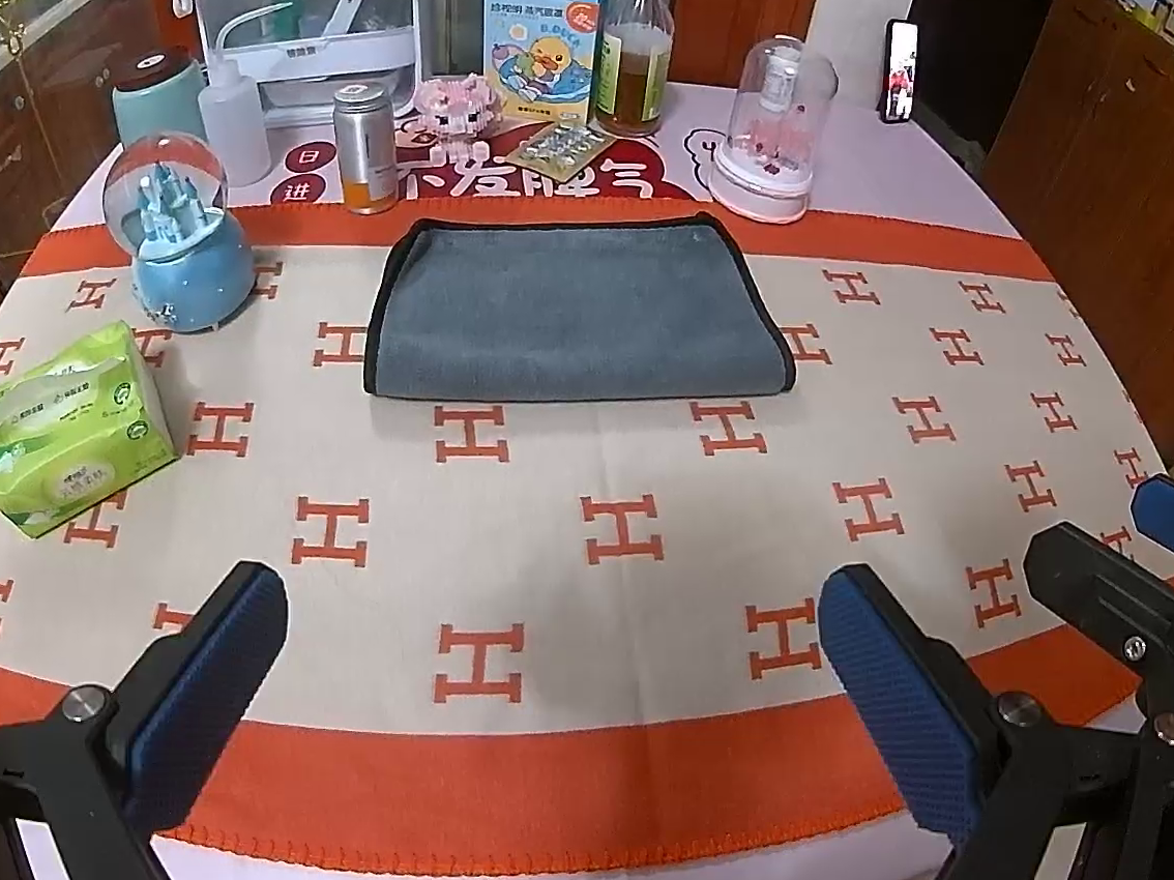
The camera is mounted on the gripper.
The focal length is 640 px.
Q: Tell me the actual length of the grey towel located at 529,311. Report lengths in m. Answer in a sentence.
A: The longest side of the grey towel located at 529,311 is approximately 0.295 meters.
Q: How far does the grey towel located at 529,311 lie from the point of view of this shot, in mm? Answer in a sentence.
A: The grey towel located at 529,311 is at a depth of 461 millimeters.
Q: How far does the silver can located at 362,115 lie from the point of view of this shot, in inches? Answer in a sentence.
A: From the viewpoint of this photo, the silver can located at 362,115 is 18.9 inches away.
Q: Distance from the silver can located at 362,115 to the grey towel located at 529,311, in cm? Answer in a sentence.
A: The actual distance between the grey towel located at 529,311 and the silver can located at 362,115 is close to 22.1 centimeters.
